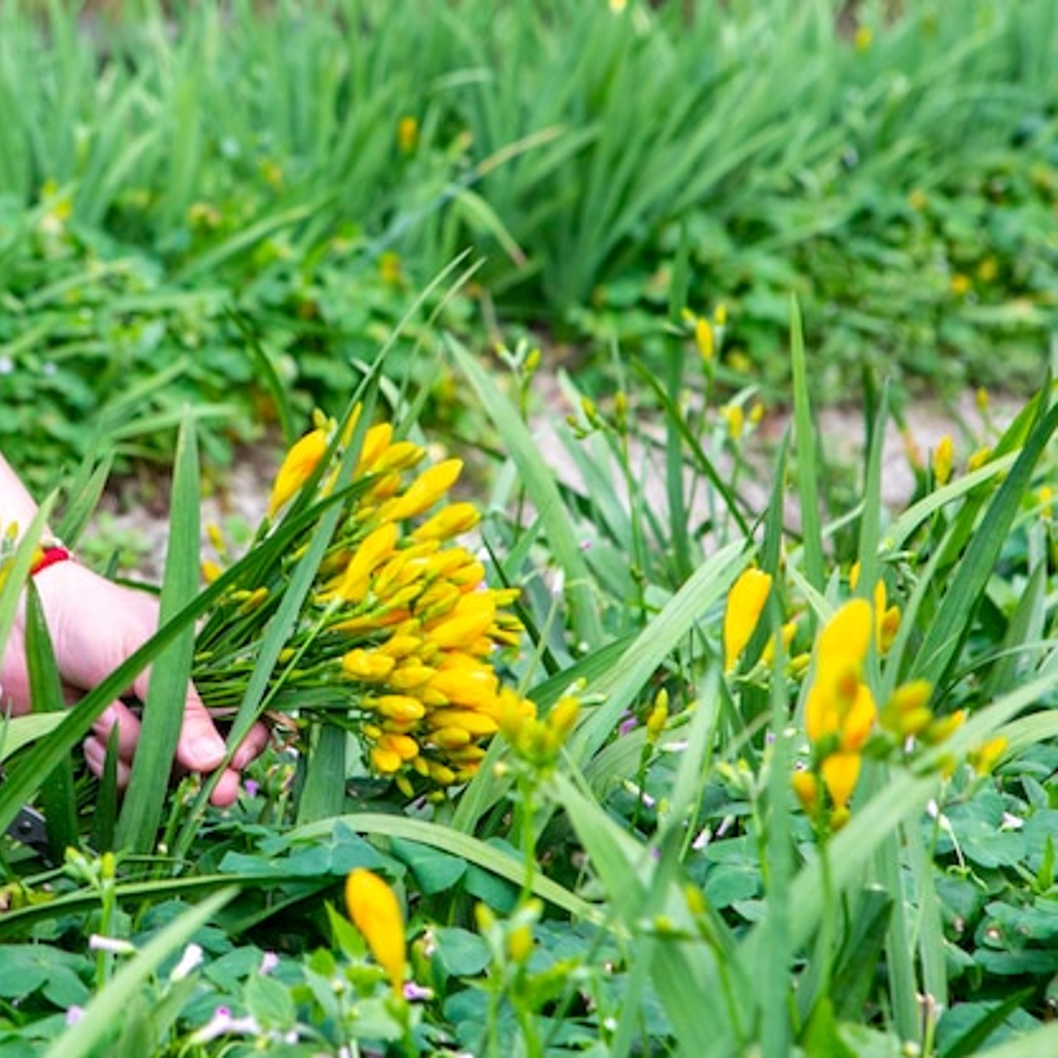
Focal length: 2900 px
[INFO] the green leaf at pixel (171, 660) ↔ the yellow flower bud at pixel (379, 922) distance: 1.0 ft
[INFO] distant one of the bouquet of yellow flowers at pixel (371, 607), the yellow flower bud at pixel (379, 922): The bouquet of yellow flowers
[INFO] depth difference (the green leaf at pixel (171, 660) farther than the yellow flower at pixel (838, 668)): 1.0 ft
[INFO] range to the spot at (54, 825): 4.5 ft
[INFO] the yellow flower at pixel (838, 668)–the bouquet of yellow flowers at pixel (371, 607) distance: 1.2 ft
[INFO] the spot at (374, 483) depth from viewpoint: 4.5 ft
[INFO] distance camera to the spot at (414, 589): 4.4 ft
